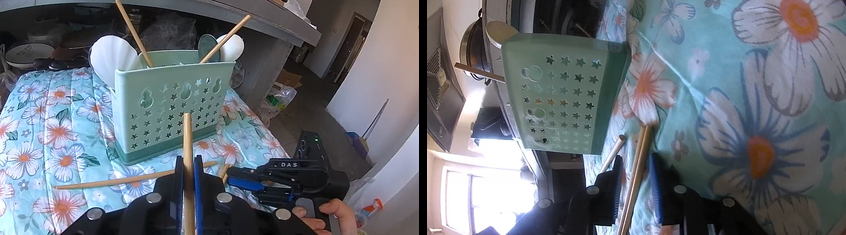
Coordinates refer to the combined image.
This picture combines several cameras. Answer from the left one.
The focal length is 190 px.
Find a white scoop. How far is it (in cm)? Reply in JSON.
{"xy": [112, 62], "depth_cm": 18.9}
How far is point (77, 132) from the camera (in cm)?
26.6
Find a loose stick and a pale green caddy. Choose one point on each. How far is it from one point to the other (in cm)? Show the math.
Loose stick: at (126, 181), depth ~ 23.4 cm
Pale green caddy: at (171, 107), depth ~ 25.7 cm
Gap across the image ~ 11.6 cm
Depth gap = 25.7 - 23.4 = 2.3 cm
Total distance = sqrt(gap across the image**2 + depth gap**2) = sqrt(11.6**2 + 2.3**2) = 11.8 cm
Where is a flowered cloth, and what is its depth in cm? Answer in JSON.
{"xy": [34, 141], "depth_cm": 21.8}
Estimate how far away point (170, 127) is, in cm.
27.7
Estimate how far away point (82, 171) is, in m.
0.222
